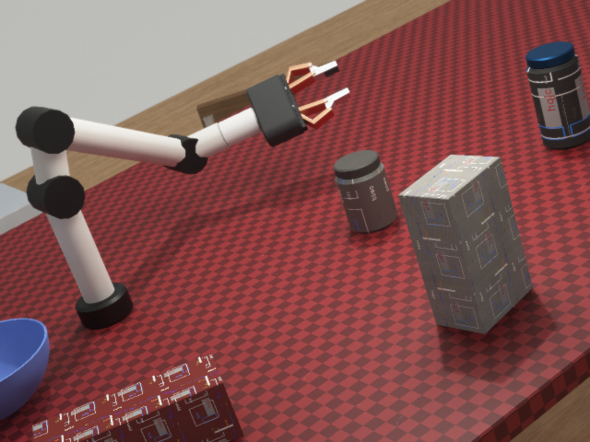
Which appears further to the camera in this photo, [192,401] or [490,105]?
[490,105]

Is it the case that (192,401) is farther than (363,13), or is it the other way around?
(363,13)

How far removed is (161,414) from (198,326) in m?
0.29

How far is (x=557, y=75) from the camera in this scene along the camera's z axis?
4.780 feet

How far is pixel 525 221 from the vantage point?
4.431 ft

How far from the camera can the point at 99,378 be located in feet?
4.33

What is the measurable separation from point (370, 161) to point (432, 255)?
31.0 centimetres

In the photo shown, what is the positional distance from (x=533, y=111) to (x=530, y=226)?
1.292ft

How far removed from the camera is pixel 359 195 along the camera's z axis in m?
1.43

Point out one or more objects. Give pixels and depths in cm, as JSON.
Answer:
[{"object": "jar", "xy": [559, 95], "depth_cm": 146.9}]

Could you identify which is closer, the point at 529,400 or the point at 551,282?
the point at 529,400

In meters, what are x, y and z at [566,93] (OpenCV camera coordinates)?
(0.375, -0.176, 1.468)

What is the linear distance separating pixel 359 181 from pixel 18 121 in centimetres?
45.3

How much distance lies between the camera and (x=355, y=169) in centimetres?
141.6

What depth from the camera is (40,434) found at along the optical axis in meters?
1.10

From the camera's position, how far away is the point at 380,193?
56.46 inches

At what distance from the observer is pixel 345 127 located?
74.14 inches

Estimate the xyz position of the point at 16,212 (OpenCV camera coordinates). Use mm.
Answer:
(-822, -26, 3135)
